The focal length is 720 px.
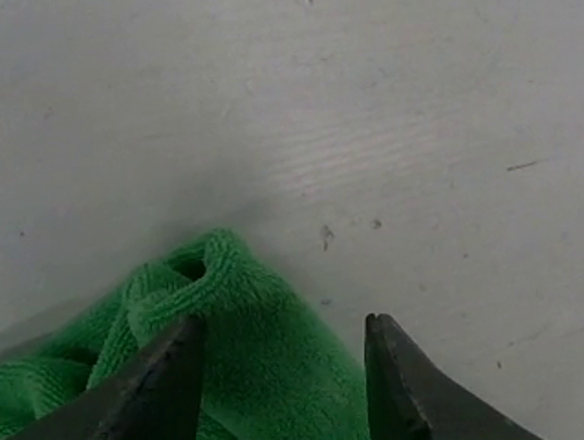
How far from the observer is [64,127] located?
17.6 centimetres

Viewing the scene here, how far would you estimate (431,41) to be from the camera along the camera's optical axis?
7.58 inches

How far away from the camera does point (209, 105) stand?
7.22 inches

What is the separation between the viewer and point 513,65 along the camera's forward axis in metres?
0.201

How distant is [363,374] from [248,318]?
0.039 m

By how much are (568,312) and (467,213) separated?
55 mm

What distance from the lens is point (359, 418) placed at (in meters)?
0.189

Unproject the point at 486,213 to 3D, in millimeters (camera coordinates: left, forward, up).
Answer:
(-59, 213, 2)

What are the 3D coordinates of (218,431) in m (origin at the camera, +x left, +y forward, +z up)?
(0.019, 0.191, -0.056)

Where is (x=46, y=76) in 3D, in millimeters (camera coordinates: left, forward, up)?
(58, 172, 34)

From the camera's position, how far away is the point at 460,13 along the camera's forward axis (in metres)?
0.192

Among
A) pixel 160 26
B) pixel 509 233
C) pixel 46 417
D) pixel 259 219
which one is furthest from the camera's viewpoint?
pixel 509 233

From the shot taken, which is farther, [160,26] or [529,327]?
[529,327]

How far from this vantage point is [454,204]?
21.0cm

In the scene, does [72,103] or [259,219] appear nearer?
[72,103]

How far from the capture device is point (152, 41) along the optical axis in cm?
17.5

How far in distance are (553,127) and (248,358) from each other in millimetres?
114

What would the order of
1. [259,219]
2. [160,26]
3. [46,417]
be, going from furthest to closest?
[259,219], [160,26], [46,417]

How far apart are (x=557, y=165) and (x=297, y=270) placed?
86 millimetres

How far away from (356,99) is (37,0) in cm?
8.3

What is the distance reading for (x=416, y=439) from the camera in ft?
0.273

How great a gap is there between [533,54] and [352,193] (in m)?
0.066

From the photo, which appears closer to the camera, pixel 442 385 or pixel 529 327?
pixel 442 385
